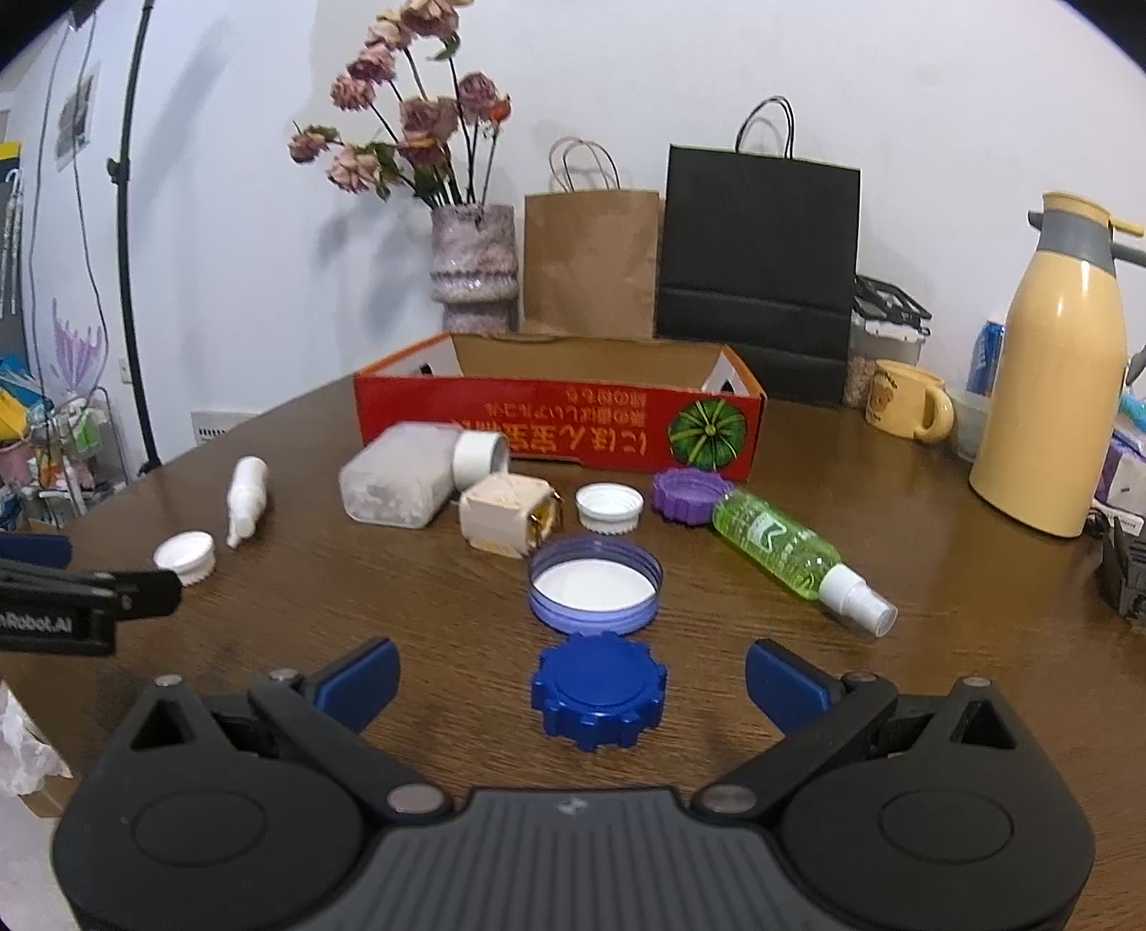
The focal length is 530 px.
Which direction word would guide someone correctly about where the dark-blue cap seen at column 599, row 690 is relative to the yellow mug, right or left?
left
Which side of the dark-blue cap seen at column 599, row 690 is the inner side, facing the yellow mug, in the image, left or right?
right
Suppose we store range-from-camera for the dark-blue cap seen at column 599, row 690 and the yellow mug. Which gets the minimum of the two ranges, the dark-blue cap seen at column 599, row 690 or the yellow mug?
the dark-blue cap
